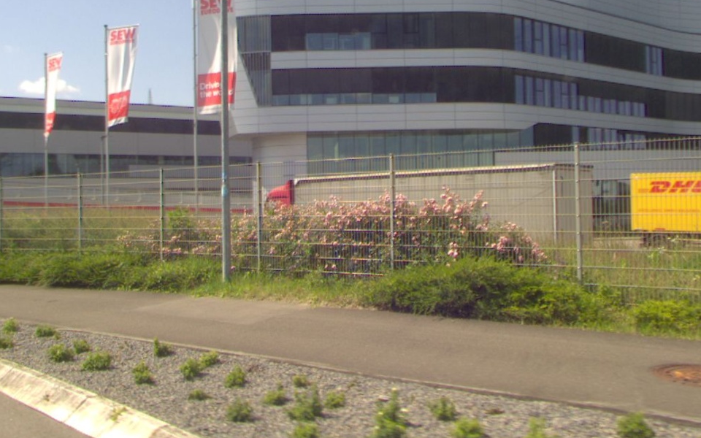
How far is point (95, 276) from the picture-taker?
12157 millimetres

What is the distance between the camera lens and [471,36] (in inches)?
2193

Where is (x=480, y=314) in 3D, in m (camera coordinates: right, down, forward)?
(1.50, 1.07, 8.58)

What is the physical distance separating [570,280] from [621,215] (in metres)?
1.36

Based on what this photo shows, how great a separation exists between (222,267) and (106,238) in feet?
14.7

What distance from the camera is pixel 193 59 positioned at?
24.1 meters

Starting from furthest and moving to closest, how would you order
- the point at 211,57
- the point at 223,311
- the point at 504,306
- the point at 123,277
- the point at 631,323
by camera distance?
the point at 211,57 → the point at 123,277 → the point at 223,311 → the point at 504,306 → the point at 631,323

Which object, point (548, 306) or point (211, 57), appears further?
point (211, 57)

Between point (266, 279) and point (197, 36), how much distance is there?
15.4 meters

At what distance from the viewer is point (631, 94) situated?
6789cm

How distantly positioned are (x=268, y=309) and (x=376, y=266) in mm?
1767

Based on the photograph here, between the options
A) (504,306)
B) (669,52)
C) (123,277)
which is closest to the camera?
(504,306)

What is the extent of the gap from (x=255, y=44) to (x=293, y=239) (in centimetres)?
4529

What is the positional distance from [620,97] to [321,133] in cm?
2846

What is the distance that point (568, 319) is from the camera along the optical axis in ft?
27.2

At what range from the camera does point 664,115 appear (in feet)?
234

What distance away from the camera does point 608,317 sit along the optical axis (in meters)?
8.03

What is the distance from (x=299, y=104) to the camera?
54.8m

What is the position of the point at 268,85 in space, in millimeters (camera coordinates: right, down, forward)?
(-6410, -9887, 54520)

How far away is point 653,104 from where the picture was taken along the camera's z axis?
230 feet

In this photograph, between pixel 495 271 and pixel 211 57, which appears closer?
pixel 495 271

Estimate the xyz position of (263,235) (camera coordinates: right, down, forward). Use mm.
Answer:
(-1463, 253, 11801)

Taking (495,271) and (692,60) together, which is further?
(692,60)
